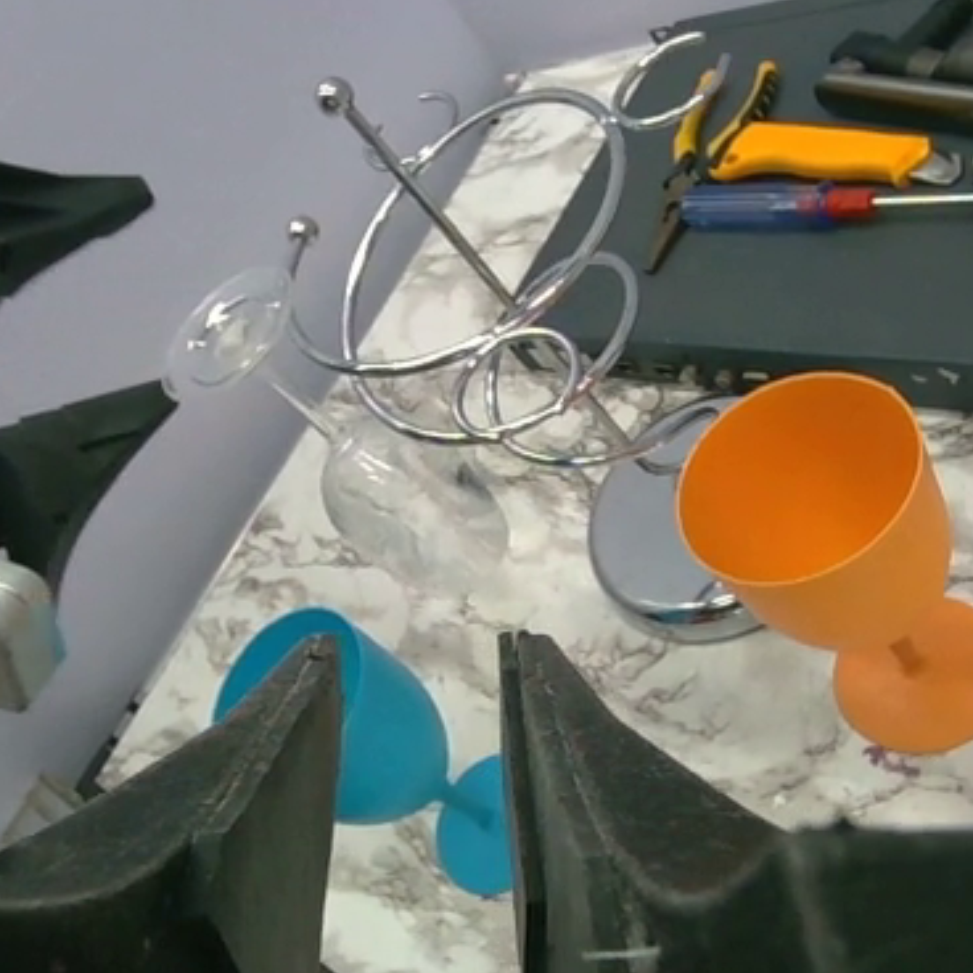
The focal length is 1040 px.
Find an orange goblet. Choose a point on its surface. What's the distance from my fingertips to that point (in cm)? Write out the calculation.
Where the fingertips would meet: pixel (424, 662), depth: about 14.9 cm
Orange goblet: pixel (813, 503), depth: about 39.8 cm
Forward = object depth - fingertip depth = 39.8 - 14.9 = 24.9 cm
Right of the fingertips: about 13.9 cm
Down from the fingertips: about -2.8 cm
Distance = sqrt(forward^2 + right^2 + down^2) = sqrt(24.9^2 + 13.9^2 + (-2.8)^2) = 28.7 cm
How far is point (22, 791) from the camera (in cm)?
78.6
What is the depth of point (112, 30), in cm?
73.4
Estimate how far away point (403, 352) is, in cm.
81.6
